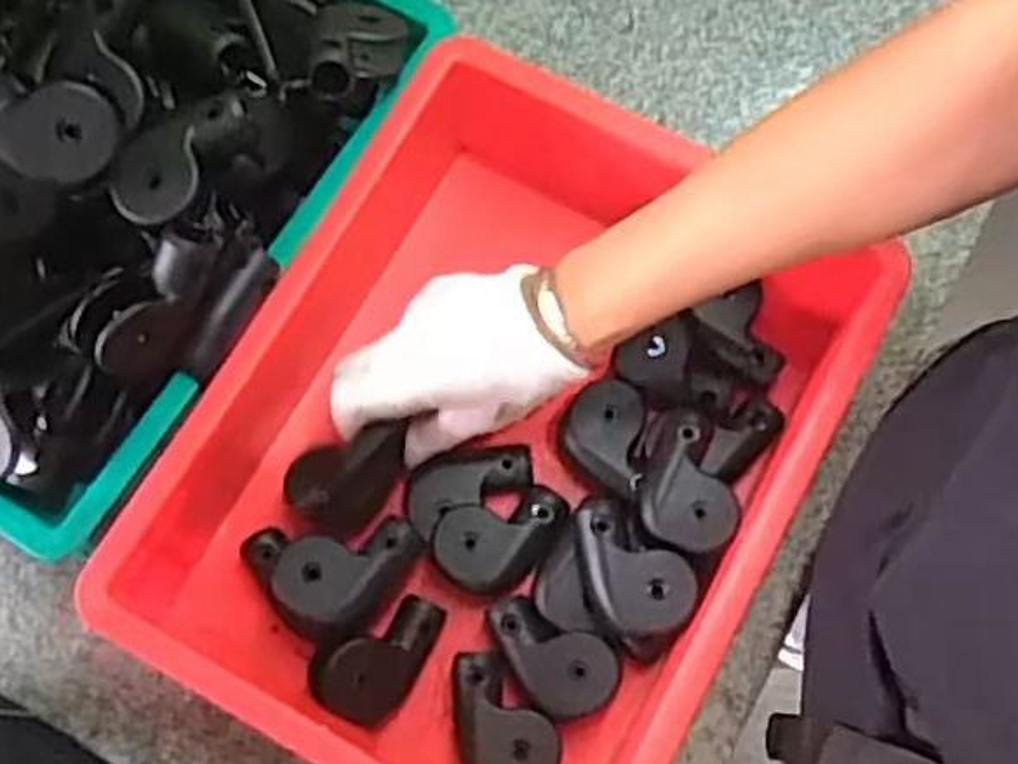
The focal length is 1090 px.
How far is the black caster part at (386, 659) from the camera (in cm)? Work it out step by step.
Endpoints: (414, 595), (347, 723)
True size ≈ 7.2 cm
Apparent size = sqrt((414 - 347)^2 + (723 - 595)^2) = 144 px
Depth = focal length * true size / apparent size = 1090 * 7.2 / 144 = 54.5 cm
